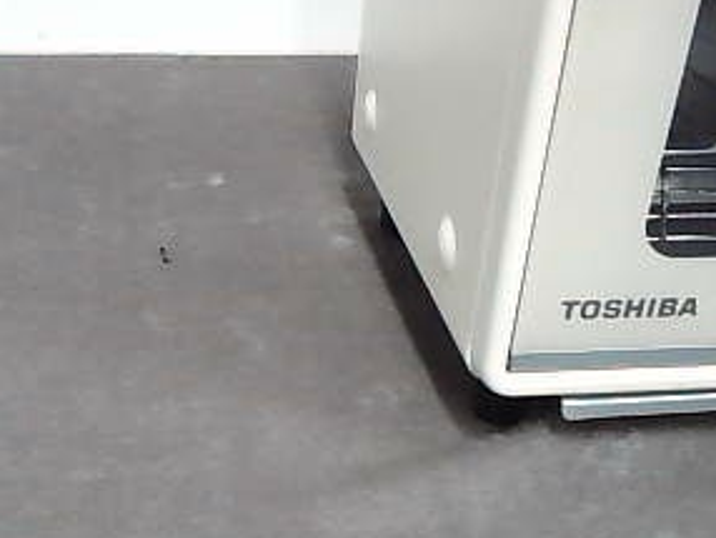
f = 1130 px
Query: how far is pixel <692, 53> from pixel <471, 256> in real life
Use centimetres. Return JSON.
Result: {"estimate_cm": 8}
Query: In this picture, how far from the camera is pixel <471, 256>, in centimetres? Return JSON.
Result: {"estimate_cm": 35}
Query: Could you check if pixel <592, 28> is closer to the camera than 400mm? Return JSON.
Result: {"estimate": true}
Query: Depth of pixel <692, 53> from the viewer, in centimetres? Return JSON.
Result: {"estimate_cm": 31}
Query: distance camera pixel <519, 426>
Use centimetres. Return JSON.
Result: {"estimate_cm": 39}
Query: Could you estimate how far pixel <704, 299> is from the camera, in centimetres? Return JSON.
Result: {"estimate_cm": 35}
